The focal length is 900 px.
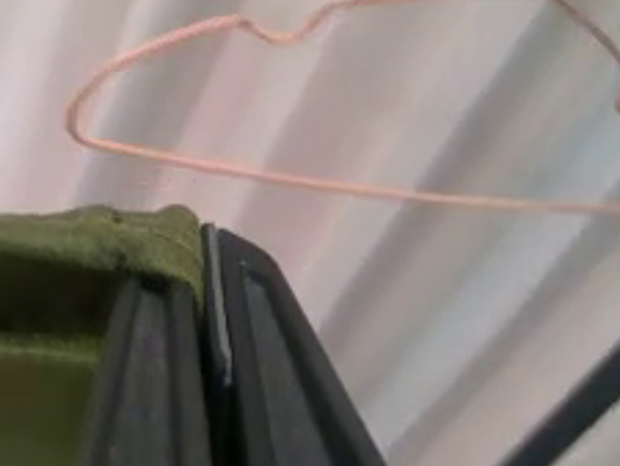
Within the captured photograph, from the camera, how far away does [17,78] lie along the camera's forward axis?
4.468 feet

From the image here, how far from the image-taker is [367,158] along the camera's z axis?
1.236m

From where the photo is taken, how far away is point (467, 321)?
1.241 meters

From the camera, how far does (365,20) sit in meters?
1.169

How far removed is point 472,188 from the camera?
120.1 centimetres

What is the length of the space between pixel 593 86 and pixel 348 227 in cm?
34.8

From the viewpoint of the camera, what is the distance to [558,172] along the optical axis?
1.163m

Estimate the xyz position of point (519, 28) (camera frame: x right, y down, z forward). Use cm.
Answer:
(23.7, -23.7, 112.0)

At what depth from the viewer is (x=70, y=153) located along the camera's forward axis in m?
1.359

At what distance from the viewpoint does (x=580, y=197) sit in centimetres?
116.1

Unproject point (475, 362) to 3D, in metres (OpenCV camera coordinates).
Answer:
(0.216, 0.176, 1.253)

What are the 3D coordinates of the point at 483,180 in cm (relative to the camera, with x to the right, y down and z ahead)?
(21.2, -6.5, 119.2)

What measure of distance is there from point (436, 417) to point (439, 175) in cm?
34.9

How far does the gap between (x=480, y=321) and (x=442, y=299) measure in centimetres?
5.7

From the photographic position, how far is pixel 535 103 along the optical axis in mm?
1144

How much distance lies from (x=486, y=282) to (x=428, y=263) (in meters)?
0.077

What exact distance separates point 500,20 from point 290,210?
1.219 ft
